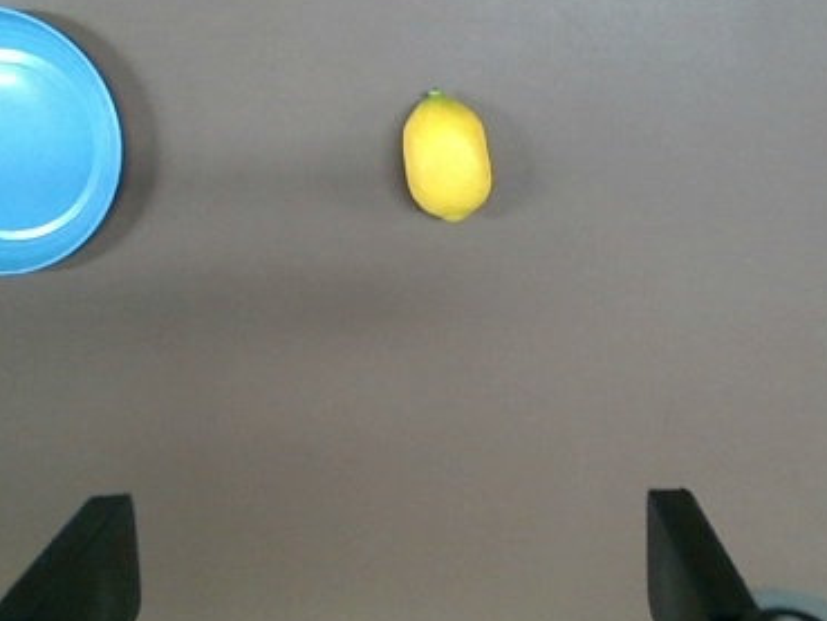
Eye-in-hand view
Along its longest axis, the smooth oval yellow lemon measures 0.092m.
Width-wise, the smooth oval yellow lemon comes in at 0.057m.
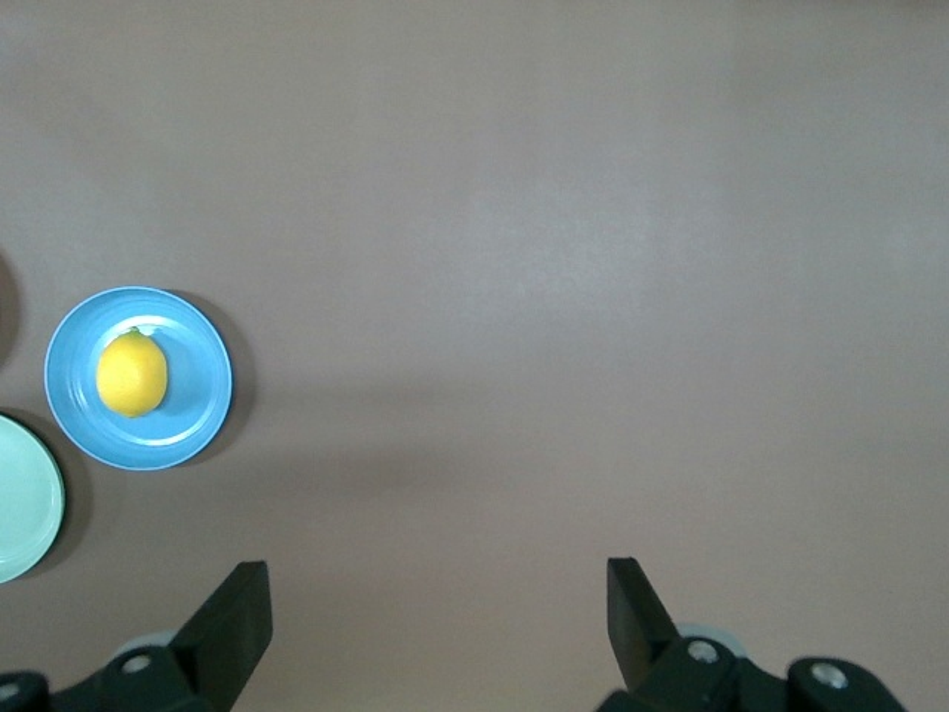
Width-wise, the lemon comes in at 0.075m.
